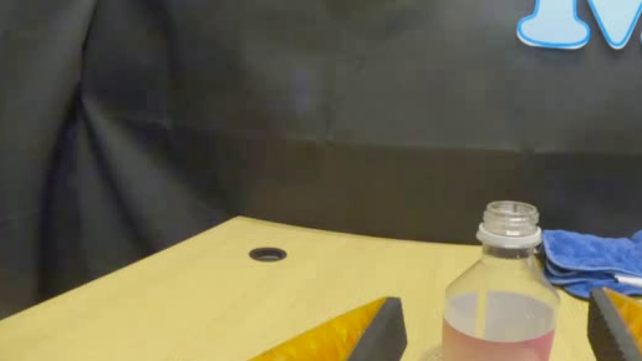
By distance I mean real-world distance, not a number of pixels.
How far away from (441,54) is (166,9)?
58.8 cm

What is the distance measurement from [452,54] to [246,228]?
0.494 m

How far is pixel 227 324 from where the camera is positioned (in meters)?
0.408

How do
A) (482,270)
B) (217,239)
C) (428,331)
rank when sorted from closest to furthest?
1. (482,270)
2. (428,331)
3. (217,239)

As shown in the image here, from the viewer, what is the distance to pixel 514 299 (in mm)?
156

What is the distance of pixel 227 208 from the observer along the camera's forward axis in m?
0.746

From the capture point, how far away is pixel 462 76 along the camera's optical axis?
540mm

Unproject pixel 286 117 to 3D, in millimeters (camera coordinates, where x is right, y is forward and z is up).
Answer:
(-60, 657, 114)

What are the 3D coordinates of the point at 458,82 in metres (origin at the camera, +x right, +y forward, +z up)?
(0.199, 0.544, 0.164)

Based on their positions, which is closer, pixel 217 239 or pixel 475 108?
pixel 475 108

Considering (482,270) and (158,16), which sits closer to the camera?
(482,270)

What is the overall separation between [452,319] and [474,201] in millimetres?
435

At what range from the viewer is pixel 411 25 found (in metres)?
0.555

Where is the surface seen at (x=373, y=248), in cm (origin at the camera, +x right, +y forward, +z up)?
(7.8, 62.1, -12.1)

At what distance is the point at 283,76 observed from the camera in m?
0.647

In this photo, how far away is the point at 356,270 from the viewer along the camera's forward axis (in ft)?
1.782

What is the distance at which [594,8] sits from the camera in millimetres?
440

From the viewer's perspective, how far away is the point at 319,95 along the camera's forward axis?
2.062 feet

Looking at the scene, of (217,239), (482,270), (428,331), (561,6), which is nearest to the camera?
(482,270)

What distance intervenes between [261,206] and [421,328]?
410 mm

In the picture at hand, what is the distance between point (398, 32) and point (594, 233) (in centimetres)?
47.9

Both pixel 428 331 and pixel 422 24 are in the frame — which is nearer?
pixel 428 331

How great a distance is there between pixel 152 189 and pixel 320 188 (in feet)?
1.302
